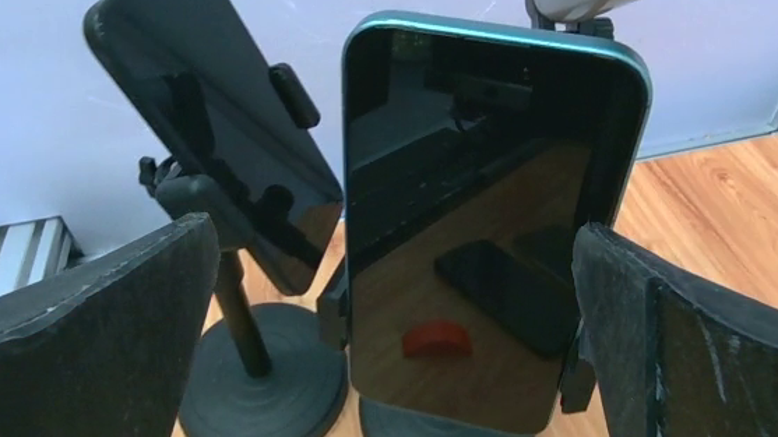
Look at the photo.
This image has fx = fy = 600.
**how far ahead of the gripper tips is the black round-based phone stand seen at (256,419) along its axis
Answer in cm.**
Around 2.8 centimeters.

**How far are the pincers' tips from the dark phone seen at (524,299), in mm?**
Around 48 millimeters.

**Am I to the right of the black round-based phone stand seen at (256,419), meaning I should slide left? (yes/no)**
Yes.

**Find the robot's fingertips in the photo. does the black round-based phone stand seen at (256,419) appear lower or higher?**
Lower.

